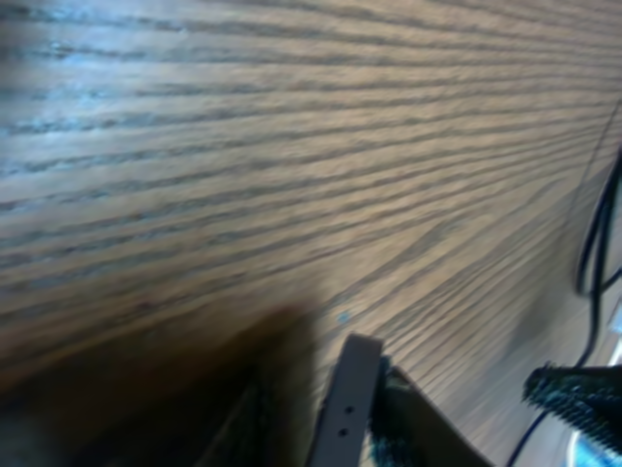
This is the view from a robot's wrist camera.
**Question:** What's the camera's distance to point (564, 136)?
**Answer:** About 6.3 inches.

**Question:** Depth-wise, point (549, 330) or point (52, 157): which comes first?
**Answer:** Point (52, 157).

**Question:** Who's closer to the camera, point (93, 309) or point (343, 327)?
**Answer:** Point (93, 309).

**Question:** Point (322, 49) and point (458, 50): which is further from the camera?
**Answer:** Point (458, 50).

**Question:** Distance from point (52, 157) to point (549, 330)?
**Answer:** About 11.5 inches.

